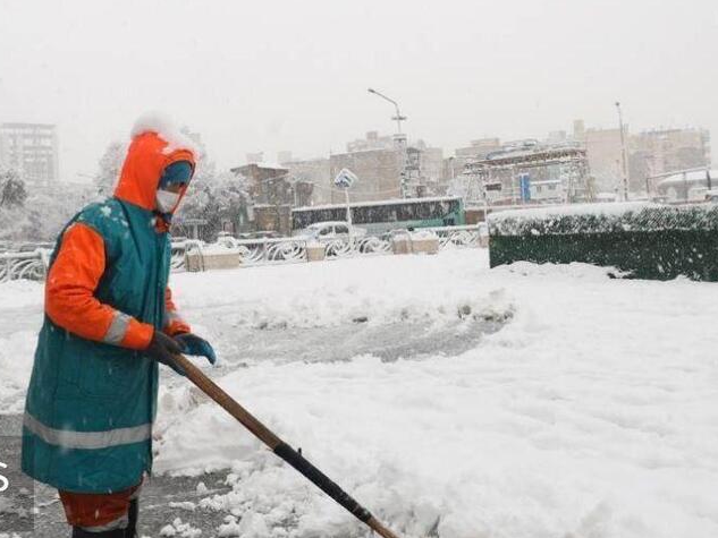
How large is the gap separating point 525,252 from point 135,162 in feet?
41.0

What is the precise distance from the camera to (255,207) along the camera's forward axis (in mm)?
59538

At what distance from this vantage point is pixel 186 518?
3.49 metres

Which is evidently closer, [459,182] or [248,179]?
[248,179]

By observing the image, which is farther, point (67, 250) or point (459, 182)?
point (459, 182)

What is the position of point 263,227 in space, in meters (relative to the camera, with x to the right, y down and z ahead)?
(-8.28, -3.62, 60.29)

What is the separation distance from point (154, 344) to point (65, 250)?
0.42m

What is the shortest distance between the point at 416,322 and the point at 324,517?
6258mm

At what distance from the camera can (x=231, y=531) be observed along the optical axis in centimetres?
328

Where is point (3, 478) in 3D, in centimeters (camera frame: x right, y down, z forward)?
(-218, 129, 421)

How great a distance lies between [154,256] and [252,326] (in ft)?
25.5

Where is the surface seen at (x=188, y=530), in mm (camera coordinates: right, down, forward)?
(-815, 1249, 3321)

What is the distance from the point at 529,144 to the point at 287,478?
77333 millimetres

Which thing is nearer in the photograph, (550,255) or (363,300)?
(363,300)

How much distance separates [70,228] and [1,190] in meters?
58.1

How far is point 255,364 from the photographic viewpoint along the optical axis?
7446 millimetres

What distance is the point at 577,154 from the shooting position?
215 ft

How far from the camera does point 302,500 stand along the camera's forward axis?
3.54 m

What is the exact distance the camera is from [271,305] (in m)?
10.7

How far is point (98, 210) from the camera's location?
7.58 ft

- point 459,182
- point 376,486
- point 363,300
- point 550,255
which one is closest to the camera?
point 376,486

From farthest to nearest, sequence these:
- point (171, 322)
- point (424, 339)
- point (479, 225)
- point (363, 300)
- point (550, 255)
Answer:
point (479, 225) > point (550, 255) > point (363, 300) > point (424, 339) > point (171, 322)

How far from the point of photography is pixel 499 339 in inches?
293
